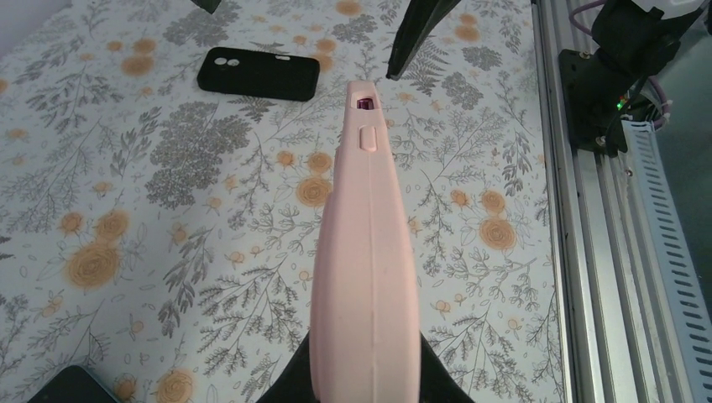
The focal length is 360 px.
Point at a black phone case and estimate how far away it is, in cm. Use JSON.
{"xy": [268, 75], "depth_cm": 48.0}
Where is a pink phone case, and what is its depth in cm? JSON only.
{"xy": [364, 331], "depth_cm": 5.8}
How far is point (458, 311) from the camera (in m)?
0.34
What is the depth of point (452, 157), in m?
0.44
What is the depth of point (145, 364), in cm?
29.7
